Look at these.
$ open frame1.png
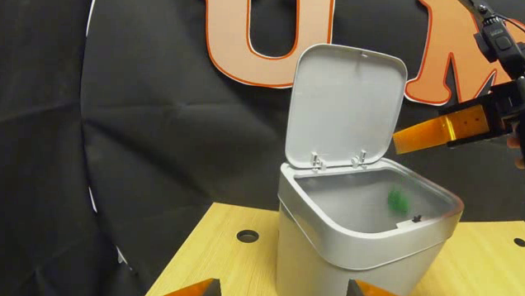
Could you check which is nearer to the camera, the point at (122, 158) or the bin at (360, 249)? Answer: bin at (360, 249)
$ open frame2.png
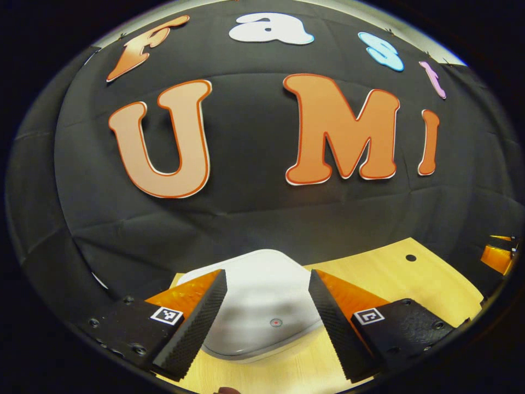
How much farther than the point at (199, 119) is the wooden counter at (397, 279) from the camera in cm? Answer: 12.9
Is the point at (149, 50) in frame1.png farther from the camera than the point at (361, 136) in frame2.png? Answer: Yep.
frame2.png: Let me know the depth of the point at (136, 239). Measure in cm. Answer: 47.4
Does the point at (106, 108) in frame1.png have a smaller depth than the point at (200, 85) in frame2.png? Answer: Nope.
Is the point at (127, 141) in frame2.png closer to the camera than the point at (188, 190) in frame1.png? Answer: Yep.
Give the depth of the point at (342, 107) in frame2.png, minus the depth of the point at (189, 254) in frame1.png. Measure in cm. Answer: -22.7
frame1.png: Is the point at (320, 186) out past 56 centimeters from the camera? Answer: Nope.
